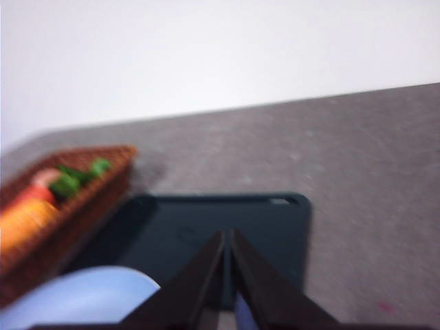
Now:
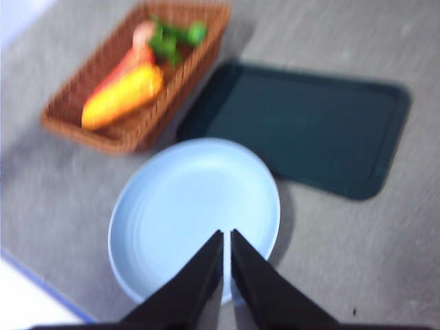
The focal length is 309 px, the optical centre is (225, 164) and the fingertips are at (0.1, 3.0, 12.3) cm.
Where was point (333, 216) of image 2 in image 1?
out of view
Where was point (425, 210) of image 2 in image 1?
[355, 312]
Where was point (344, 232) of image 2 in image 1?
out of view
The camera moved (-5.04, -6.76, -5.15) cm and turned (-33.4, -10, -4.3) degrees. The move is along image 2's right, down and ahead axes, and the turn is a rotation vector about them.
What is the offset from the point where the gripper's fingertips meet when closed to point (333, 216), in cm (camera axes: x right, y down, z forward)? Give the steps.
Same point in image 1: out of view, so can't triangulate
Depth ≈ 31.8 cm
Right of the camera = (x - centre x) × depth / focal length = (333 - 225) × 31.8 / 309 = 11.1 cm
Down from the camera = (y - centre y) × depth / focal length = (216 - 164) × 31.8 / 309 = 5.4 cm
Offset = (right, down, depth) - fingertips = (11.1, 5.4, 31.8) - (0.1, 3.0, 12.3) = (11.0, 2.4, 19.5) cm
Between the fingers? no
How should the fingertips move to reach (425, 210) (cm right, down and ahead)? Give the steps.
Same point in image 1: (355, 312)
Lens distortion: small
Without the rotation = (355, 312) rotated by (33.4, 10, 4.3) degrees = (402, 136)
Shift in y = 136 - 210 = -74 px
Pixels from centre = 136 - 164 = -28 px
Depth = (focal length × move down - pixels from centre × move ahead) / shift = (309 × (-6.76) - (-28) × (-5.15)) / (-74) = (-2088.84 - 144.2) / (-74) = -2233.04 / (-74) = 30.2 cm
Right of the camera = (x - centre x) × depth / focal length = (425 - 225) × 30.2 / 309 = 19.5 cm
Down from the camera = (y - centre y) × depth / focal length = (210 - 164) × 30.2 / 309 = 4.5 cm
Offset = (right, down, depth) - fingertips = (19.5, 4.5, 30.2) - (0.1, 3.0, 12.3) = (19.4, 1.5, 17.9) cm
Between the fingers? no
